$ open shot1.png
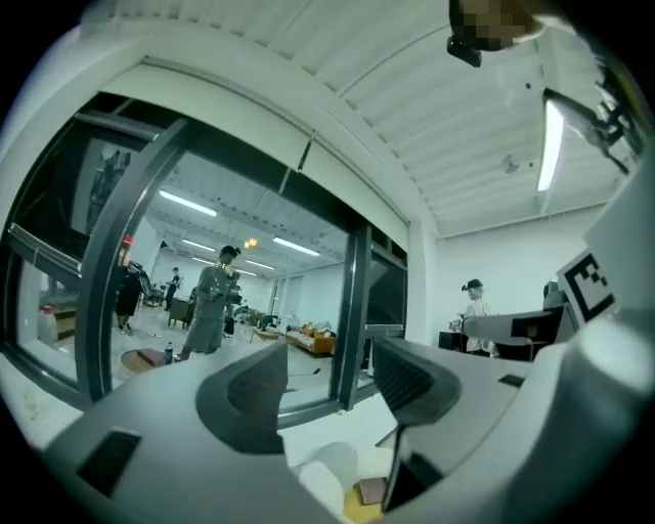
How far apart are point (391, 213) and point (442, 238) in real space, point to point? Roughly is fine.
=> About 5ft
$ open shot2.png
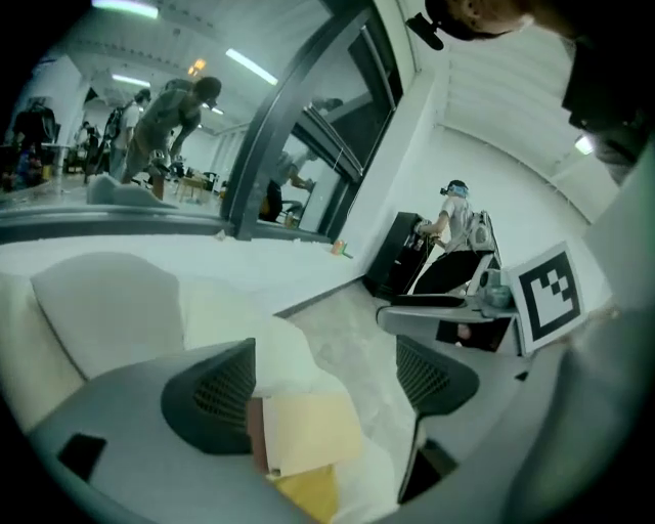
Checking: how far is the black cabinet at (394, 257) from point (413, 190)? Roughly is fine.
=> About 4ft
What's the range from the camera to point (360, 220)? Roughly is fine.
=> About 4ft
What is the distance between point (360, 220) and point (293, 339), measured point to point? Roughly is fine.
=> About 4ft
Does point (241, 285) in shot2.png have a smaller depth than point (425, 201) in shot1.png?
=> Yes
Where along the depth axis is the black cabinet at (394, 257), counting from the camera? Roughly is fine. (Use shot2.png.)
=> About 5ft
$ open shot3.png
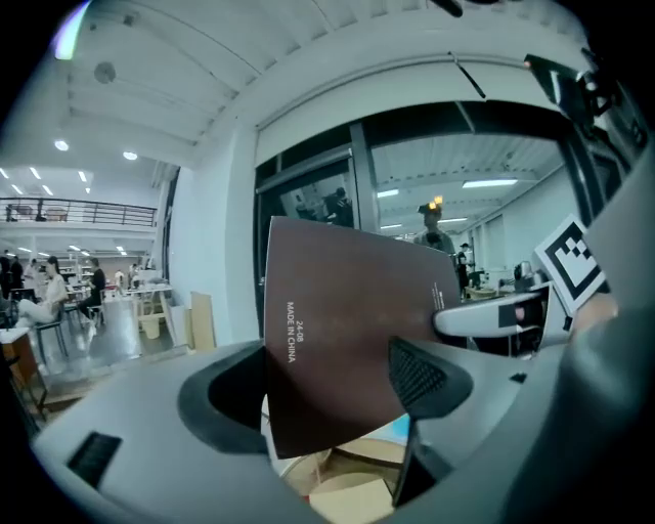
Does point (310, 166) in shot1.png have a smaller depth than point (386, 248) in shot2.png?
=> Yes
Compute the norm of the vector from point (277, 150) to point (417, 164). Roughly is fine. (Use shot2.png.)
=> About 6ft
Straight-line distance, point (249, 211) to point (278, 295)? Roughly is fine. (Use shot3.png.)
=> About 4ft
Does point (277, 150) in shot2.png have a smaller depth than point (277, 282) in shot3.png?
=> No
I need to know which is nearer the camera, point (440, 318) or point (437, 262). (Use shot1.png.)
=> Point (440, 318)
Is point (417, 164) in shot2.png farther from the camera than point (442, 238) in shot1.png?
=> No
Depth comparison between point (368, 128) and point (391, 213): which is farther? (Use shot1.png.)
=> Point (391, 213)
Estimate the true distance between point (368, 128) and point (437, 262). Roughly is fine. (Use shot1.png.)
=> About 8ft
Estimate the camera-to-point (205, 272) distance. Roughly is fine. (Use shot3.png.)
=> About 4ft
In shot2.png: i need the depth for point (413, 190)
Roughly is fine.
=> About 6ft
